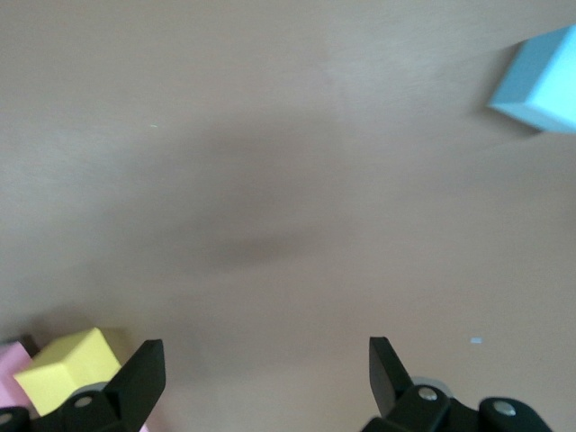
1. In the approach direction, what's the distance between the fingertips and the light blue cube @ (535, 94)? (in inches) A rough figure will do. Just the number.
4
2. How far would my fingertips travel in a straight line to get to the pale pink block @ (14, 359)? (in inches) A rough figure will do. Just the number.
16
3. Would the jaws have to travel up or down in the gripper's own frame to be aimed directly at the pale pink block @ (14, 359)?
down
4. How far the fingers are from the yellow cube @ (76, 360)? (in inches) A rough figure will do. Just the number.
12
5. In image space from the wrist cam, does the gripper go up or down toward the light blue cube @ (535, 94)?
up
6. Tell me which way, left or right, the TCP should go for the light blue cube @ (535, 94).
right
